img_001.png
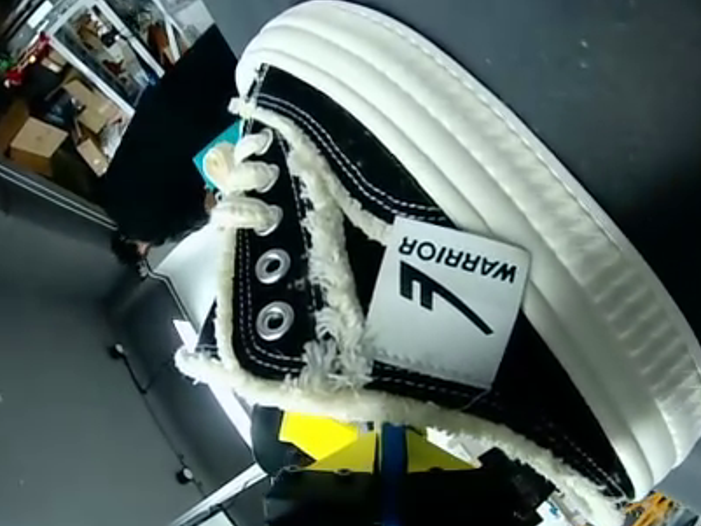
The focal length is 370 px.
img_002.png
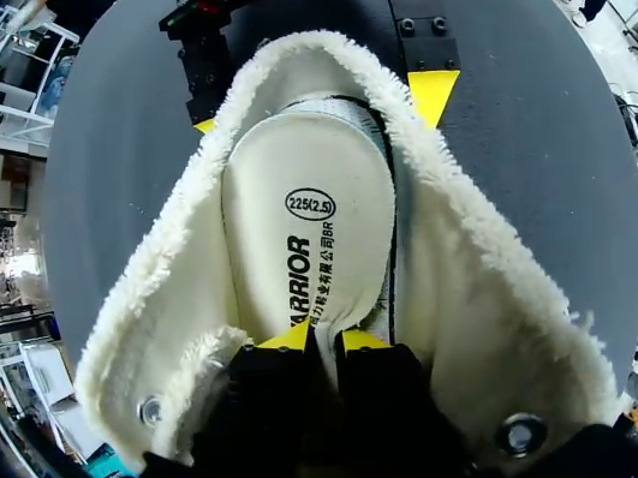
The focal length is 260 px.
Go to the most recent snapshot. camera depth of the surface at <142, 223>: 0.14 metres
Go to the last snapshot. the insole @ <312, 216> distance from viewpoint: 0.08 metres
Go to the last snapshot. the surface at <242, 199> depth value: 0.08 metres
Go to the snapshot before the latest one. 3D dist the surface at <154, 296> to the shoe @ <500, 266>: 4.02 metres
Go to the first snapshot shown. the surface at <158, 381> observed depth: 3.18 metres
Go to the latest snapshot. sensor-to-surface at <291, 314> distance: 0.10 metres
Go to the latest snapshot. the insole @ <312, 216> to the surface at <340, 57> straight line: 0.06 metres
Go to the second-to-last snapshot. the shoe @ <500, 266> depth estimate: 0.08 metres
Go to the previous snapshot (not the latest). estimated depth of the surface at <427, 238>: 0.09 metres
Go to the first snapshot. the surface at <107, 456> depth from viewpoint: 2.08 metres
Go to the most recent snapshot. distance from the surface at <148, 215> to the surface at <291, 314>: 0.12 metres
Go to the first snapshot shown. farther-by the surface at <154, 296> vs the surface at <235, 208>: 3.36 metres
